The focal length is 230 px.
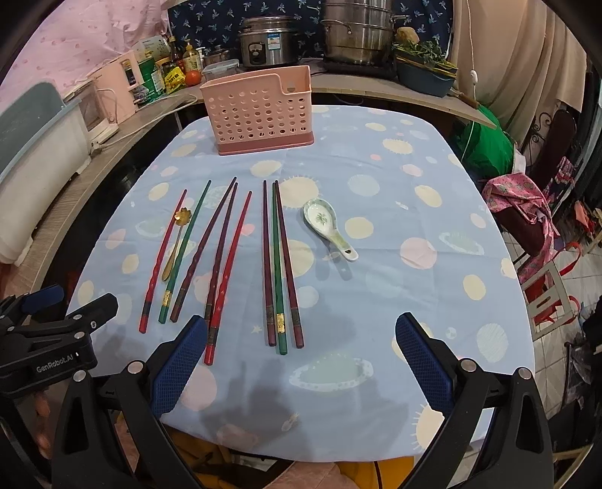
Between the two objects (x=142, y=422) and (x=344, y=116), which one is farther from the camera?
(x=344, y=116)

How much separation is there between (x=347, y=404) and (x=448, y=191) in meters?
0.34

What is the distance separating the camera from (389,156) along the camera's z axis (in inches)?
14.51

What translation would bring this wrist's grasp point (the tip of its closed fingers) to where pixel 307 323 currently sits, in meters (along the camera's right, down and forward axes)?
(0.003, 0.032, 0.089)

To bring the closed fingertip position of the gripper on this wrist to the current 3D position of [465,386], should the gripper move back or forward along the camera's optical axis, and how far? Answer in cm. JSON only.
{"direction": "back", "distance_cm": 7.7}

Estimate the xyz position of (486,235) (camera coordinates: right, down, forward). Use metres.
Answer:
(0.270, -0.025, 0.265)

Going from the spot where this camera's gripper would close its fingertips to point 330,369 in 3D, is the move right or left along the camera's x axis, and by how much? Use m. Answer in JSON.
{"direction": "right", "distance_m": 0.024}

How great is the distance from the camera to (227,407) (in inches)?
6.75

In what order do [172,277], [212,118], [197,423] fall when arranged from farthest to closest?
[212,118]
[172,277]
[197,423]

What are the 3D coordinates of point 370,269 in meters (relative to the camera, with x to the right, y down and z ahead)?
(0.074, 0.018, 0.247)

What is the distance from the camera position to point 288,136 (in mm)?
383

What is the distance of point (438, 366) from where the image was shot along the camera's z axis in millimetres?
66

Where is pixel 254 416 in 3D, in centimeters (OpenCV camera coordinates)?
(-4.3, 14.6, 16.8)

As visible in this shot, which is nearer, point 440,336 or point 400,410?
point 400,410

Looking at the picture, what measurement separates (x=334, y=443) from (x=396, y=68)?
1.03 m

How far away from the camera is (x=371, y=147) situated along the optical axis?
0.39 metres

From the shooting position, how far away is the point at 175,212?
31.9cm

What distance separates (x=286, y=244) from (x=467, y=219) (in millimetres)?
269

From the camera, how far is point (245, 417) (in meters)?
0.17

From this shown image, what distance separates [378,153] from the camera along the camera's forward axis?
0.38 m

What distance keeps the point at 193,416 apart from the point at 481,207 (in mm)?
484

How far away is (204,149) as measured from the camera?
42.8 centimetres

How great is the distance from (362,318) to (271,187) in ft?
0.73

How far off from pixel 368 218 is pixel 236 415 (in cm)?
26.7

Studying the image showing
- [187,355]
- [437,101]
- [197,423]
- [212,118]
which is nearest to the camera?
[187,355]

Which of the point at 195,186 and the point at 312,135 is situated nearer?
the point at 195,186

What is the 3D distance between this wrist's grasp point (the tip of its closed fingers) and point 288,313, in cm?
10.1
